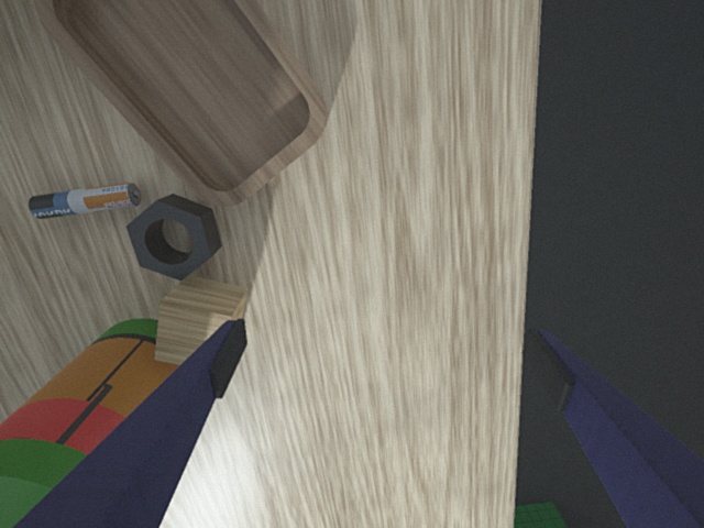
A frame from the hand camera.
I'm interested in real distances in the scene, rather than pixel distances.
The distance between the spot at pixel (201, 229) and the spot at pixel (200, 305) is 3.3 cm.
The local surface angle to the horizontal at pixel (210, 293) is 90 degrees.
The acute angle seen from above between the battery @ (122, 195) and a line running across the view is 8 degrees.
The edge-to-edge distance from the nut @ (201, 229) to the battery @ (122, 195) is 0.5 cm.
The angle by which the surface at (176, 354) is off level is 0 degrees.
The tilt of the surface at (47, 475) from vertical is 0 degrees.
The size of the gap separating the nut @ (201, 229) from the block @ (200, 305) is 0.5 cm.
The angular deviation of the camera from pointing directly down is 21 degrees.
